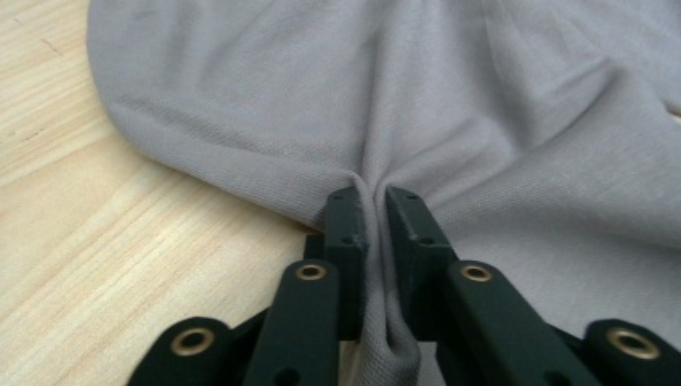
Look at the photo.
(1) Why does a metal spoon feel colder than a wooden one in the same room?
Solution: Metal conducts heat away from your hand faster than wood does.
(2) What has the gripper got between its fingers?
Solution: It is pinching a fold of soft grey fabric.
(3) Depth order question: does the spot at [448, 354] come after the grey fabric at [484, 97] going away from the camera? (yes/no)
Solution: no
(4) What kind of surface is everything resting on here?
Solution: It is a pale surface with a wood grain pattern.
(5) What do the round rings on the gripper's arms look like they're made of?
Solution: They look like they're made of a brassy, gold-coloured metal.
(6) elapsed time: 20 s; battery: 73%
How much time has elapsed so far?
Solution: 20 seconds
